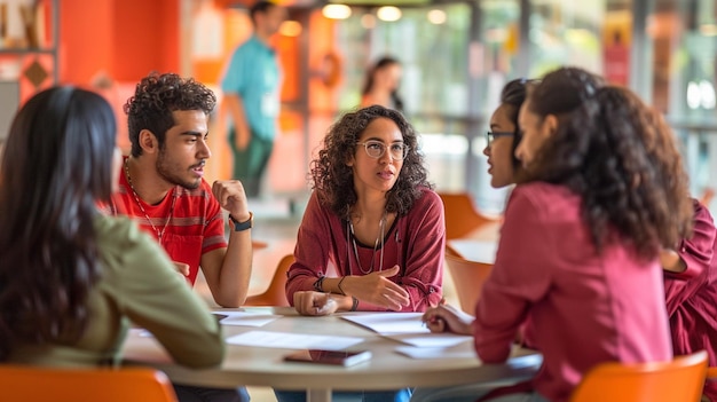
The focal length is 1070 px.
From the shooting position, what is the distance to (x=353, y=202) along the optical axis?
3457 mm

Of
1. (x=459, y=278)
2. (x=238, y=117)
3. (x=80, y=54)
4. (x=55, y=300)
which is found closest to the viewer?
(x=55, y=300)

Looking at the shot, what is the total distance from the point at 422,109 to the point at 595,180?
32.6 feet

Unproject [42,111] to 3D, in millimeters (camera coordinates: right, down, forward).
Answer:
(-642, -182, 2170)

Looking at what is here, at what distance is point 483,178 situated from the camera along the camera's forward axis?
37.6 feet

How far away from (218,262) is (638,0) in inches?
284

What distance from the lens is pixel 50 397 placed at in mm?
1990

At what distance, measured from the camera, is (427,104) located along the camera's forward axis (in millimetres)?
12086

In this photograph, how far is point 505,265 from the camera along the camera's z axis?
2.24 meters

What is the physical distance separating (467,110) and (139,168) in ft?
28.2

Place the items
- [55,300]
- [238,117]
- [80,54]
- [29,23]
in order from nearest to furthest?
[55,300]
[29,23]
[238,117]
[80,54]

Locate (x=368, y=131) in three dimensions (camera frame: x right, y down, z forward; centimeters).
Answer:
(3, -23, 349)

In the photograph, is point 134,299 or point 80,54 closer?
point 134,299

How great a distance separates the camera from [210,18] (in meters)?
11.8

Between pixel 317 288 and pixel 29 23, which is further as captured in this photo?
pixel 29 23

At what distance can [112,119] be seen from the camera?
224 cm

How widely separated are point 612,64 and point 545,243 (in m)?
8.10

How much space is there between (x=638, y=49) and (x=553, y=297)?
7808mm

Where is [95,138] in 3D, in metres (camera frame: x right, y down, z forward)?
(-0.54, -0.13, 2.18)

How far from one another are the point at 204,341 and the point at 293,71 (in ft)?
37.3

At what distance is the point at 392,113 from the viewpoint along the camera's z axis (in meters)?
3.54

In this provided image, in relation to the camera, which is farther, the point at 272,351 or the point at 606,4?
the point at 606,4

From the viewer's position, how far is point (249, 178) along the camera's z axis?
34.1 feet
